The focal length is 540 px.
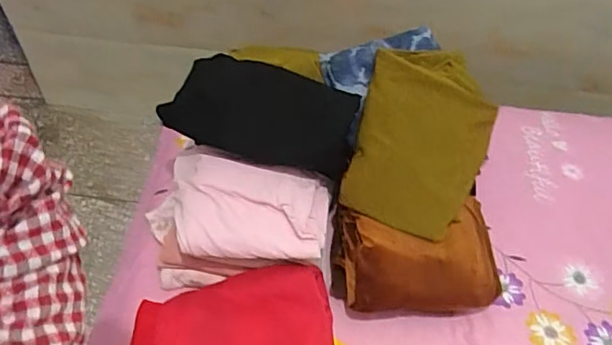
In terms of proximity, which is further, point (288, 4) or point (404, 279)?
point (288, 4)

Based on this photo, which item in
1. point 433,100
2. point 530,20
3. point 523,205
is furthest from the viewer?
point 530,20

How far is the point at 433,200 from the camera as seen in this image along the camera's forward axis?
0.757 meters

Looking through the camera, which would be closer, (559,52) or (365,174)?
(365,174)

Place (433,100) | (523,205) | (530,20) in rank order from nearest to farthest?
(433,100) < (523,205) < (530,20)

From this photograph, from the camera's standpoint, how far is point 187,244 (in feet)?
2.448

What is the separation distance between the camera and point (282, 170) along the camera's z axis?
77.9 cm

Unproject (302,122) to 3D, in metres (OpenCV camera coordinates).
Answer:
(-0.005, -0.070, 0.762)

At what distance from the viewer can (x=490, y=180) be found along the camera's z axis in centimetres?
91.2

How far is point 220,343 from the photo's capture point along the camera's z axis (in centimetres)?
66.7

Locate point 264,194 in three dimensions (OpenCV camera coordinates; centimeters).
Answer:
(-5.8, 3.1, 76.5)

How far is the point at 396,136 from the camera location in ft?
2.426

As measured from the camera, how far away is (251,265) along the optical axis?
2.514 feet

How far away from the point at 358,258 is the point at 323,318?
105 mm

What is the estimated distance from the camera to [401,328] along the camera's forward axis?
0.797 m

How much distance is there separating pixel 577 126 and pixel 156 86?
3.672 ft

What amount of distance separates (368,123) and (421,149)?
8.0cm

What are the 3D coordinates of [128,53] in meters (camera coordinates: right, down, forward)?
(-0.472, -0.317, 1.450)

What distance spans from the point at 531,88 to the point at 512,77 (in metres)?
0.072

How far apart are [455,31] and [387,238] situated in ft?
2.403

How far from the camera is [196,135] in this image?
30.92 inches

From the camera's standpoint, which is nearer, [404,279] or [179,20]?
[404,279]

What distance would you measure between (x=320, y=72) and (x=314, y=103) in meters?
0.048
